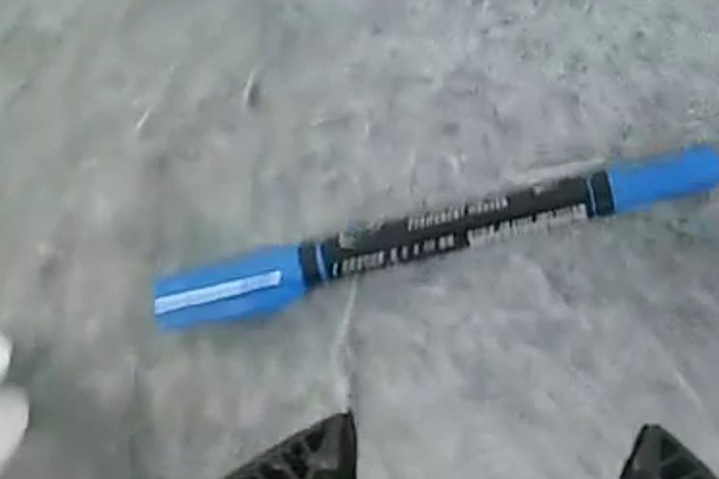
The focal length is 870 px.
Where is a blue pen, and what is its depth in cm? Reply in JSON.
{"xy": [442, 237], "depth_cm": 22.2}
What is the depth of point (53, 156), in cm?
24.8
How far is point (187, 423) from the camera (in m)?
0.230
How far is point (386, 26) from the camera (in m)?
0.236
